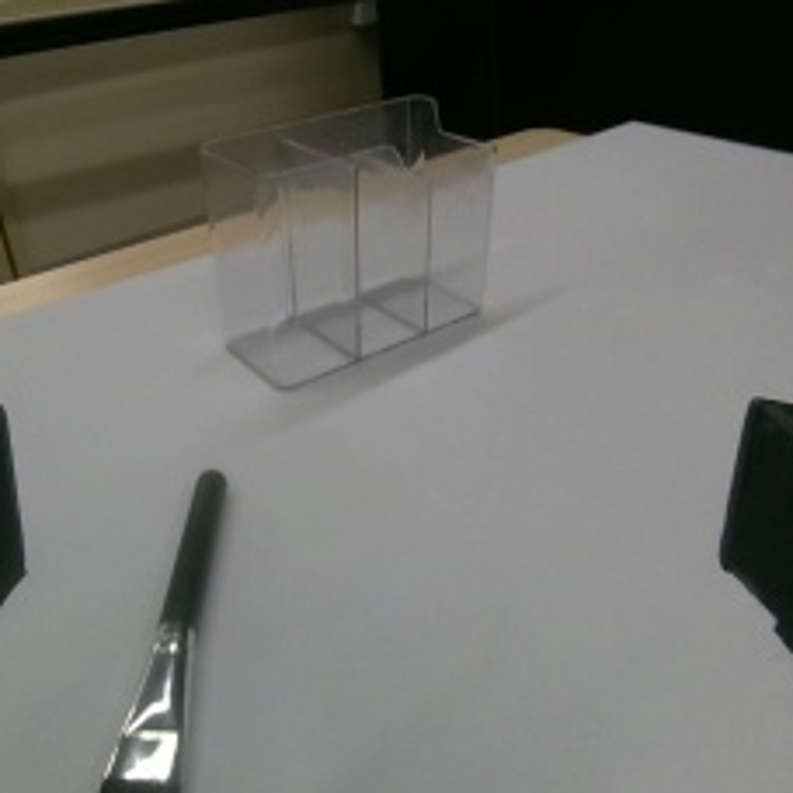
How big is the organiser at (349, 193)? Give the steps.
Physical size ≈ 13.2 cm
Edges: (218, 272), (489, 210)
Size in the image = √((489 − 218)² + (272 − 210)²) = 278 px
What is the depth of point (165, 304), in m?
0.422
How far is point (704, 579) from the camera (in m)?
0.237
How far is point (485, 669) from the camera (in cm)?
21.5
